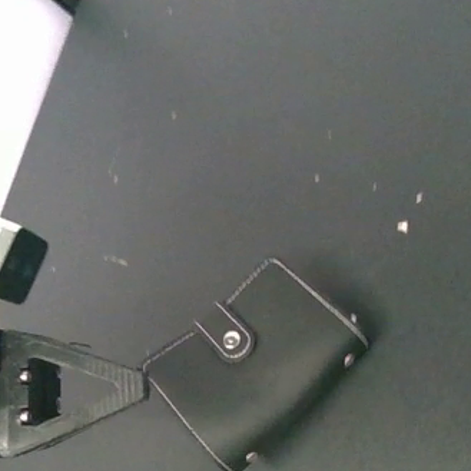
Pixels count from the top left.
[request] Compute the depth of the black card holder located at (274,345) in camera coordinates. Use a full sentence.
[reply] The camera's distance to the black card holder located at (274,345) comes out to 30.0 cm.
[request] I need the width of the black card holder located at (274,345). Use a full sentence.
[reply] The span of the black card holder located at (274,345) from edge to edge is 9.9 cm.
